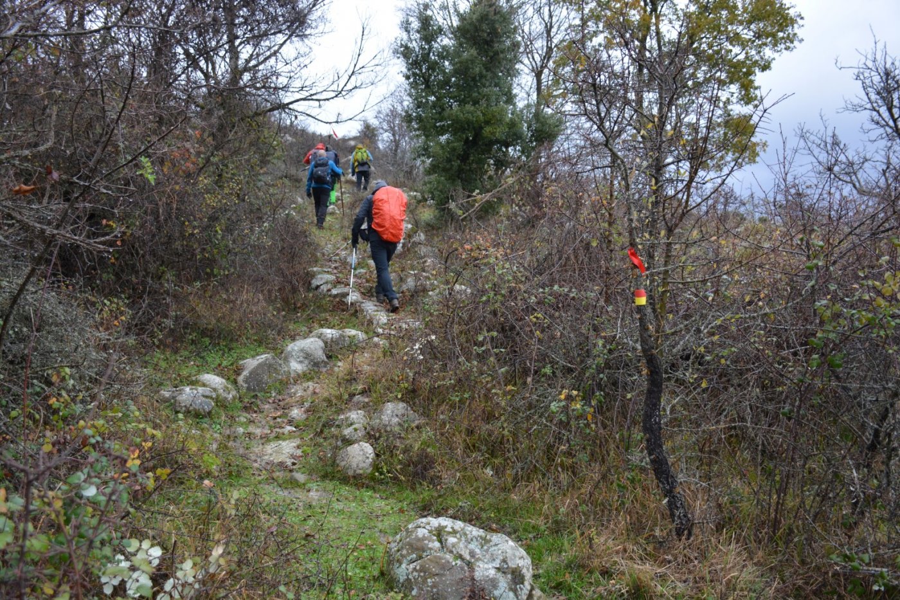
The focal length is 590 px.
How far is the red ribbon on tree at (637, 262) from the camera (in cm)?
393.6
